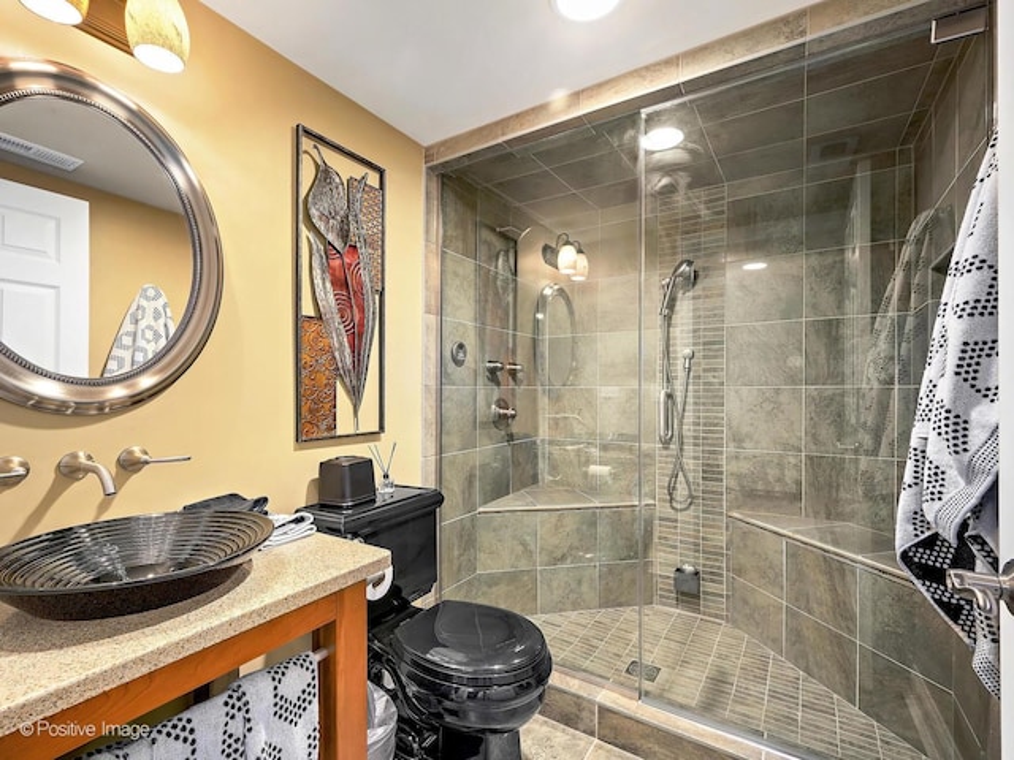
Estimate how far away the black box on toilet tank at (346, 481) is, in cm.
171.1
